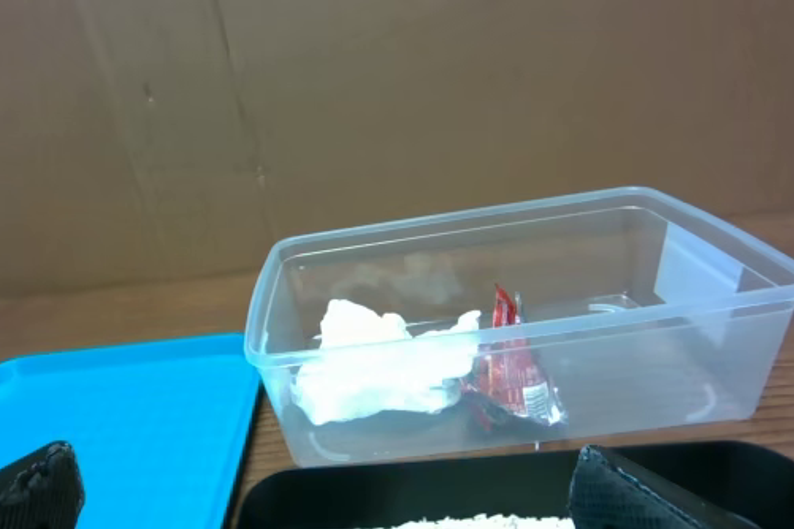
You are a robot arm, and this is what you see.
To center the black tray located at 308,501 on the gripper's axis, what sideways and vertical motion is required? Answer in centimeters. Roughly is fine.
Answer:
To line the gripper up with the black tray located at 308,501 in its own frame, it should move 1 cm to the left and 16 cm down.
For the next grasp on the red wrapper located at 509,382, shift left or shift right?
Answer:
Right for the red wrapper located at 509,382.
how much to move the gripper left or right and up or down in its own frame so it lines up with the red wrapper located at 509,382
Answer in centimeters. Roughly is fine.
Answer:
Move 11 cm to the right and 10 cm down.
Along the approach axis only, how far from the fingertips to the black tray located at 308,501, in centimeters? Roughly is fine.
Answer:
Looks like 14 cm.
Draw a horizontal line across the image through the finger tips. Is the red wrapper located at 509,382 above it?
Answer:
Yes.
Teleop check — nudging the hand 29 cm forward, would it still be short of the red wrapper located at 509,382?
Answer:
no
